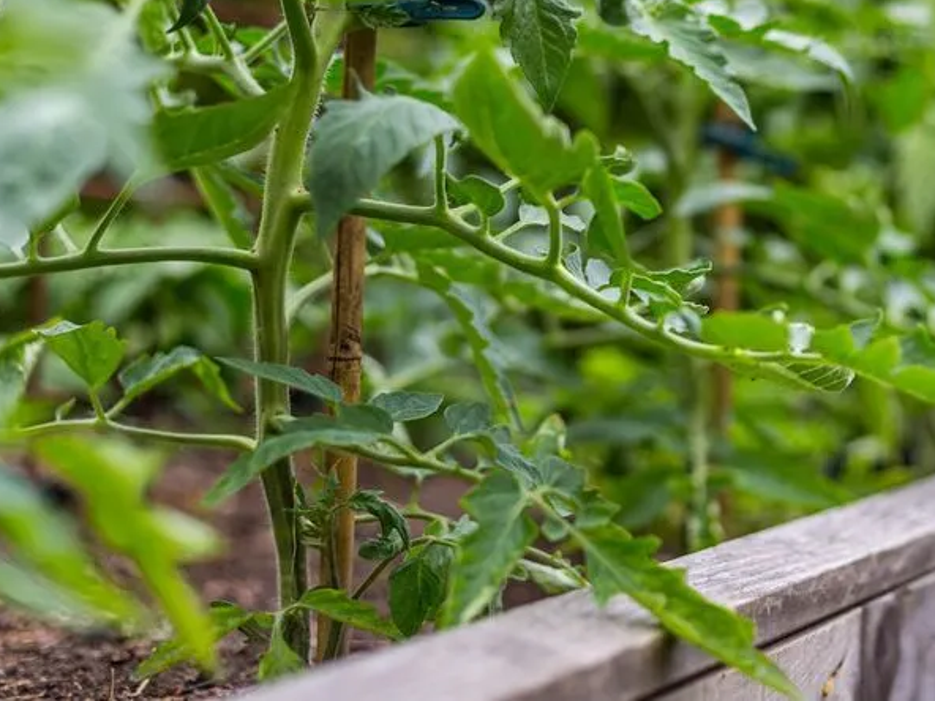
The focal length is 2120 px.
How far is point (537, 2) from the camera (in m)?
0.848
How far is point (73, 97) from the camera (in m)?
0.611
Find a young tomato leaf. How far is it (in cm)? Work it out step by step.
Pixel: (139, 528)
Endpoints: (76, 438), (214, 667)
Apparent size = √((214 - 76)² + (667 - 438)²) = 267 px
True size ≈ 7.8 cm
Depth = focal length × true size / apparent size = 2120 × 7.8 / 267 = 61.9 cm
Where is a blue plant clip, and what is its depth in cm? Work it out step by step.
Pixel: (419, 8)
Endpoints: (351, 11), (485, 5)
Apparent size = √((485 - 351)² + (11 - 5)²) = 134 px
True size ≈ 5.6 cm
Depth = focal length × true size / apparent size = 2120 × 5.6 / 134 = 88.6 cm
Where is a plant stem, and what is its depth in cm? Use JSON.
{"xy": [274, 307], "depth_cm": 87.2}
